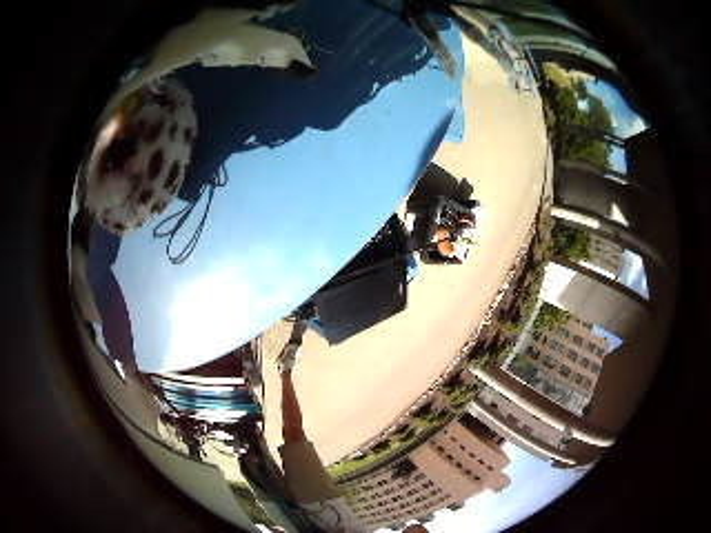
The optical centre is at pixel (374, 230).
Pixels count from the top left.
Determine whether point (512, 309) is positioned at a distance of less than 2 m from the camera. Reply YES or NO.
NO

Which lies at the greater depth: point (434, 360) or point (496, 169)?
point (434, 360)

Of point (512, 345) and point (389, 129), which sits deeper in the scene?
point (512, 345)

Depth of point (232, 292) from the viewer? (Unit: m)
0.11

